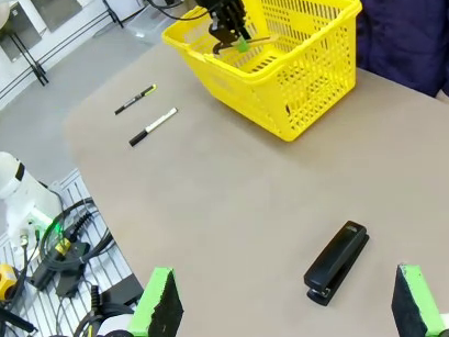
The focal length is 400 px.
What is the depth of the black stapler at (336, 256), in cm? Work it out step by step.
Real span ≈ 12.0 cm
Opposite edges: (310, 299), (357, 224)
Span in the image = √((357 - 310)² + (299 - 224)²) = 89 px
Distance = focal length × real span / span in the image = 400 × 12.0 / 89 = 53.9 cm
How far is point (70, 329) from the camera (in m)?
0.751
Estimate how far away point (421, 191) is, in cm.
57.9
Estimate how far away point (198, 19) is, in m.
0.813
